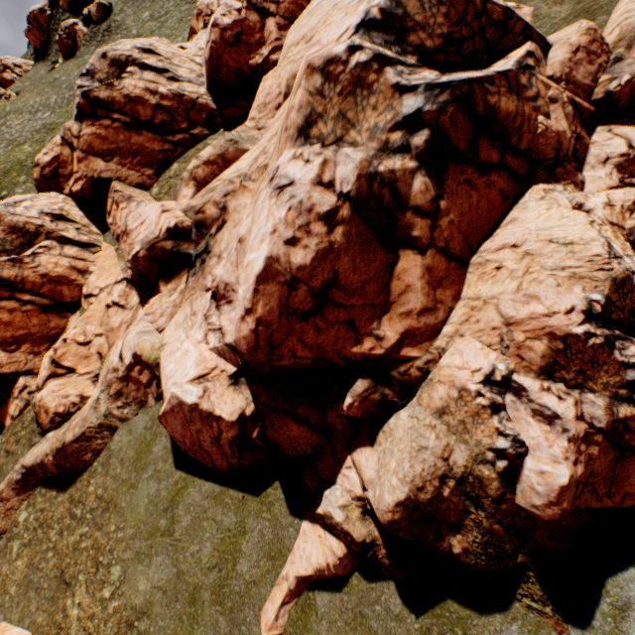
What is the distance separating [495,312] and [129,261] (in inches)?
696

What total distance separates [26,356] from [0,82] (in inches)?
2721

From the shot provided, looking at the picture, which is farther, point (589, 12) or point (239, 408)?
point (589, 12)

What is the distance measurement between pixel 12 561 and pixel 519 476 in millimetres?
21724

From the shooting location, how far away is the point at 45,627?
12.6 metres

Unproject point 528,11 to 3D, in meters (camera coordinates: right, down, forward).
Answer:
(10.30, -14.96, 15.52)

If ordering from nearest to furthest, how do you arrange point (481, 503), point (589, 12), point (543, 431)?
point (543, 431) → point (481, 503) → point (589, 12)

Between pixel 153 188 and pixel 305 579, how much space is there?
2719 centimetres

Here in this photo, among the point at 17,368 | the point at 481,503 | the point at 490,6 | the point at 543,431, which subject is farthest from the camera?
the point at 17,368

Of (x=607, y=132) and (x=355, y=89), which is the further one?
(x=607, y=132)

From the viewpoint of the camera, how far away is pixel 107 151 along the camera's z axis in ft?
82.2

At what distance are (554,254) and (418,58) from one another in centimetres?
760

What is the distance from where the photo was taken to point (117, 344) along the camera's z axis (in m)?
17.3

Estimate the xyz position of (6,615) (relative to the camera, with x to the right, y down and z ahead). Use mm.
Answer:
(-13387, 12831, 13664)

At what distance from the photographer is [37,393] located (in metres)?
18.2

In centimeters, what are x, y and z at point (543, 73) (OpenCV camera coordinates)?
(726, -784, 1022)

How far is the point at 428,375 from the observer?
909 centimetres

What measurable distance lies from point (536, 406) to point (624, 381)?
1.73 m

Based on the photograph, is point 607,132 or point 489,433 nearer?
point 489,433

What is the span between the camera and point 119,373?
1566 centimetres

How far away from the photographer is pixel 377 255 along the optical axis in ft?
30.6

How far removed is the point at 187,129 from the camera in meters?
25.0

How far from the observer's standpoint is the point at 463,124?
8.83 metres
